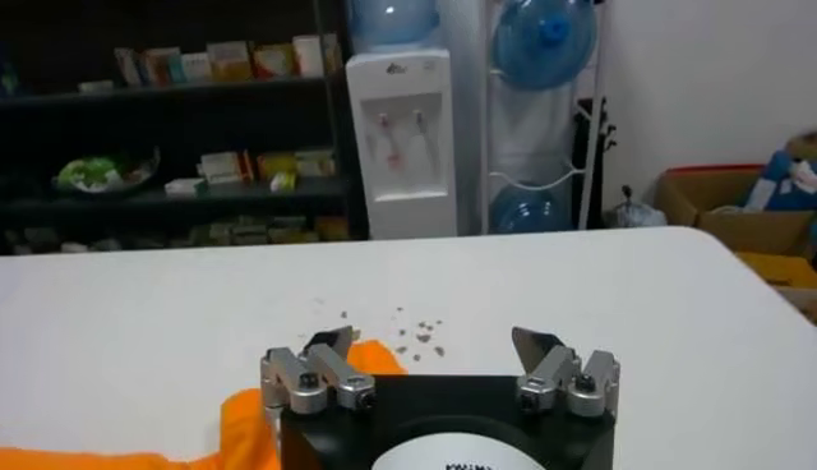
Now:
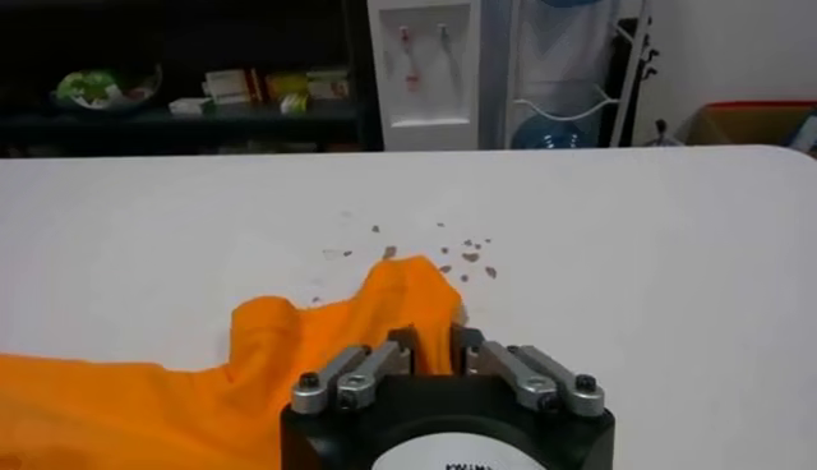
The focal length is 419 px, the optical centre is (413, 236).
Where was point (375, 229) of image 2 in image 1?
[344, 314]
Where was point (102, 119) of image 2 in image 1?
[100, 200]
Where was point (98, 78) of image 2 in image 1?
[99, 164]
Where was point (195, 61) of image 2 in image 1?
[191, 145]
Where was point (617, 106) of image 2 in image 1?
[583, 176]
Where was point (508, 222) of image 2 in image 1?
[457, 305]
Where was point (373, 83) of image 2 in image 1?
[357, 161]
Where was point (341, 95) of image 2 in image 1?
[327, 172]
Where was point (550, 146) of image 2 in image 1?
[525, 215]
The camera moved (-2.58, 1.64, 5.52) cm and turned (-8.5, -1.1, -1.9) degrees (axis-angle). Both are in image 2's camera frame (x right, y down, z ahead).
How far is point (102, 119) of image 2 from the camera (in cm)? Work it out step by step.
Same point in image 1: (100, 200)
Lens distortion: small
With the camera's turn undone = (100, 200) rotated by (8.5, 1.1, 1.9) degrees = (107, 127)
Parallax in y = 127 - 119 = 8 px, too small to triangulate
Estimated depth: about 148.5 cm
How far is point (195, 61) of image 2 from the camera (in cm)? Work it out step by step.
Same point in image 1: (191, 145)
Lens distortion: small
With the camera's turn undone = (191, 145) rotated by (8.5, 1.1, 1.9) degrees = (196, 71)
Parallax in y = 71 - 61 = 10 px
Pixels from centre = 71 - 236 = -165 px
Depth = (focal length * move down - pixels from centre * move ahead) / parallax = (419 * 1.64 - (-165) * 5.52) / 10 = (687.16 - (-910.8)) / 10 = 1597.96 / 10 = 159.8 cm
